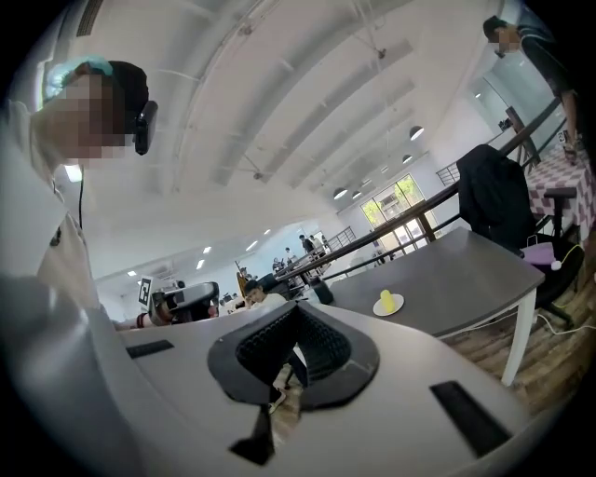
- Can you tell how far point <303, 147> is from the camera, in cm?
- 364.4 centimeters.
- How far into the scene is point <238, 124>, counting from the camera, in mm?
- 2027 millimeters.
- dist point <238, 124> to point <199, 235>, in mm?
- 2244 millimeters.
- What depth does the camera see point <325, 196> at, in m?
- 6.791 meters.
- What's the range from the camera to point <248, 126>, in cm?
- 216.7 centimeters.
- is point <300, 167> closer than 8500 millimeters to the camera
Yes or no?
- Yes.
